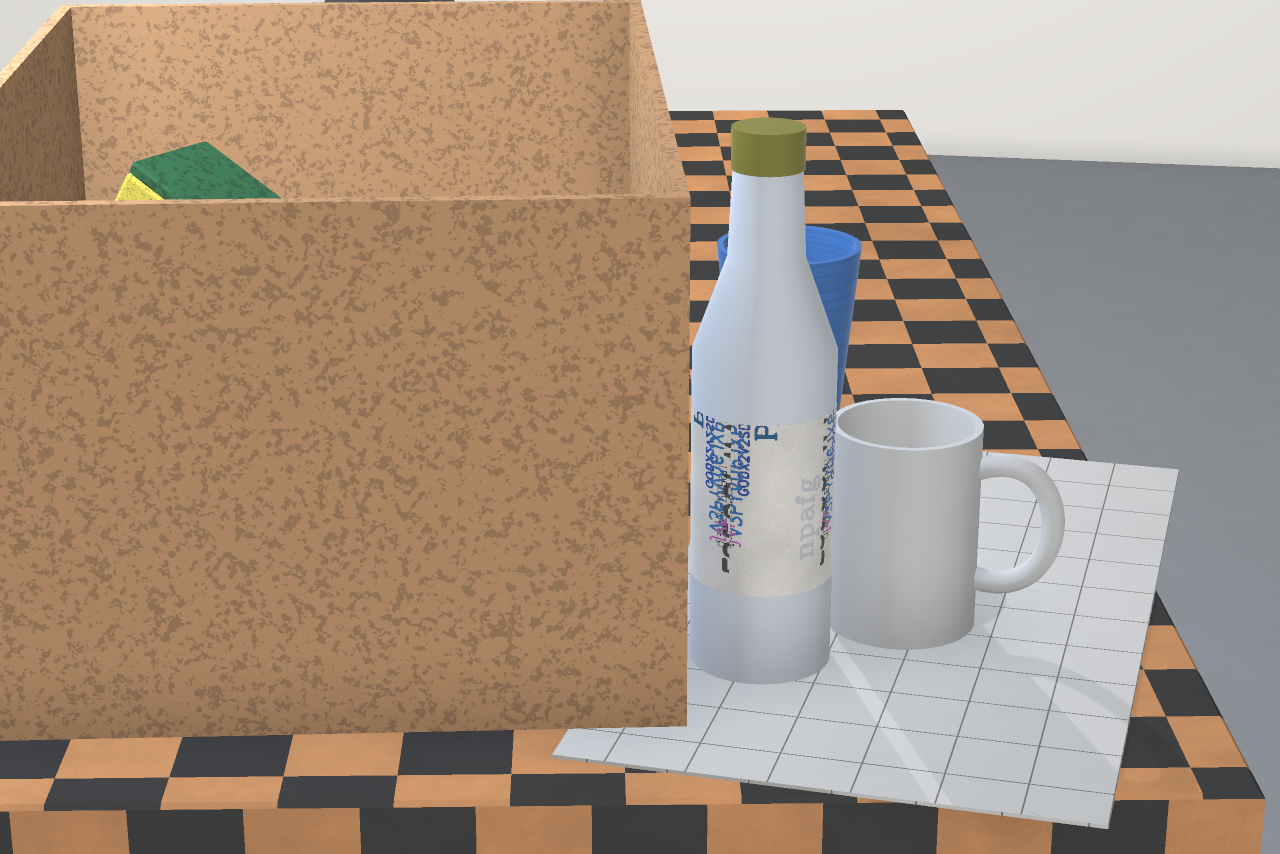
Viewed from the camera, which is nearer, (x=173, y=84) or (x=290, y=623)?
(x=290, y=623)

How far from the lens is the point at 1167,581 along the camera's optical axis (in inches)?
107.25

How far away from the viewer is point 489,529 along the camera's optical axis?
98.7 centimetres

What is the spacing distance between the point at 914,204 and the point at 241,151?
1.991 feet

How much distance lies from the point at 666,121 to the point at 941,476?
0.19 m

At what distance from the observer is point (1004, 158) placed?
14.699 feet

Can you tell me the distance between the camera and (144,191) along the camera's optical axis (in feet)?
3.81

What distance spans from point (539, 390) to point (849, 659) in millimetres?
204

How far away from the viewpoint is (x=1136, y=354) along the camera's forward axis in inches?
135.82

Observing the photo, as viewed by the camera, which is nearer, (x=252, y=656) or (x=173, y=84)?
(x=252, y=656)

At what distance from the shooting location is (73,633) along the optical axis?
994mm

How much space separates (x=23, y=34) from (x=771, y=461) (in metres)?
3.94

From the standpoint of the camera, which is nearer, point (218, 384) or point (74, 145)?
point (218, 384)

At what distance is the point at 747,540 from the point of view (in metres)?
1.03

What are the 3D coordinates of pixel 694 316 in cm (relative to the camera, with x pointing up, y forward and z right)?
(6.7, 153.9, 3.3)

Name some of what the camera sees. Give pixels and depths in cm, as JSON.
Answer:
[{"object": "bottle", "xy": [763, 431], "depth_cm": 101.8}]

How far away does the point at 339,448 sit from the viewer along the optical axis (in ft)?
3.19

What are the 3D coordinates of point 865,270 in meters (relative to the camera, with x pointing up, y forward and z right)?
(0.101, 1.631, 0.146)
